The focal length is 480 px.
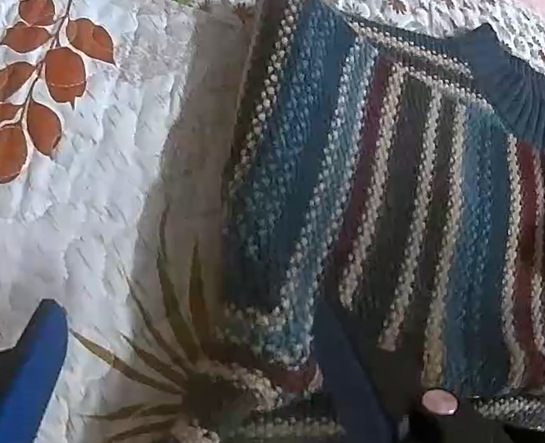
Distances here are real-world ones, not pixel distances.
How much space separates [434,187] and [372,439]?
0.523 feet

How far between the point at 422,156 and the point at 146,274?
0.140 meters

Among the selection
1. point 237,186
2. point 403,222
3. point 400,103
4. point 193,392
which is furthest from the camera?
point 400,103

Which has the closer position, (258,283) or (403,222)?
(258,283)

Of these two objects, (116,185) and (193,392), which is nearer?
(193,392)

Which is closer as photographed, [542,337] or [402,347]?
[402,347]

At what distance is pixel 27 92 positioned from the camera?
184mm

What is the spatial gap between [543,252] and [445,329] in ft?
0.300

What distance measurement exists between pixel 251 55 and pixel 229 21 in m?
0.046

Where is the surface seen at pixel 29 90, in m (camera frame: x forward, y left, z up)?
(0.184, 0.104, 0.057)

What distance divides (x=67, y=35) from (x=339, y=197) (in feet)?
0.471

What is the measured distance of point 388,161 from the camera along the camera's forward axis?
216 millimetres

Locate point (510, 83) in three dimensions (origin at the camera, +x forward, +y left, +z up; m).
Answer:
(0.288, -0.164, 0.088)

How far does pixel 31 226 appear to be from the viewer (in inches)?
6.78

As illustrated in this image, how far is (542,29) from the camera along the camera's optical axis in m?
0.357

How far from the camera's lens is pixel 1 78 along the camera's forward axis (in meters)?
0.182

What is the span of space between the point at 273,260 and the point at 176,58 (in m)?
0.114

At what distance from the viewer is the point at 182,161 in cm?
20.5

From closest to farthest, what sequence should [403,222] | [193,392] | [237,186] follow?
[193,392]
[237,186]
[403,222]

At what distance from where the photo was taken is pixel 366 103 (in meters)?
0.223

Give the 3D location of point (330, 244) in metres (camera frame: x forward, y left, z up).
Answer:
(0.185, -0.022, -0.009)

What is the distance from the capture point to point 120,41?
0.685ft

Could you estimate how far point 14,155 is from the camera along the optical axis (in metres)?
0.176
